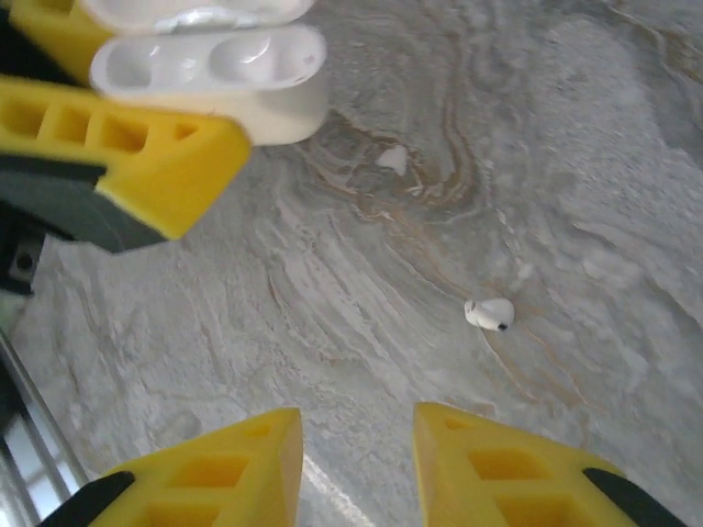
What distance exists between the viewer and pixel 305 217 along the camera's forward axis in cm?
28.1

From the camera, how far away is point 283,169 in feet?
0.987

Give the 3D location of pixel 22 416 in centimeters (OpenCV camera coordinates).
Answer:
(-26.5, 12.3, 34.0)

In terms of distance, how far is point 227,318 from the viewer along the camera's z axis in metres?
0.283

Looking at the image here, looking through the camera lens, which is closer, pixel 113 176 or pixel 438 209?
pixel 113 176

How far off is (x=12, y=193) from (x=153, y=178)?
0.035m

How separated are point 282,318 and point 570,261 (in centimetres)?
16.4

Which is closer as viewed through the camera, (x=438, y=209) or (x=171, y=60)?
(x=171, y=60)

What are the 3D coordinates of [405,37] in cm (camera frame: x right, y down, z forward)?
(3.5, -15.3, 29.0)

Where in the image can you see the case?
[214, 68]

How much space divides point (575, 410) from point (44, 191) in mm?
210

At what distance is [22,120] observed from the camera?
10.3 cm

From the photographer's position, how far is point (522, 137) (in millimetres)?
235

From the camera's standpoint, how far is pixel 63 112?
10.1cm

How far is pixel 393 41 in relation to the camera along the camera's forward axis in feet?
0.964

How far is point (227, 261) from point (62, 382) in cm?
17.4

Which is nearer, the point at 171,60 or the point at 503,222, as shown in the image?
the point at 171,60

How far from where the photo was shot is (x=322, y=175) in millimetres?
285
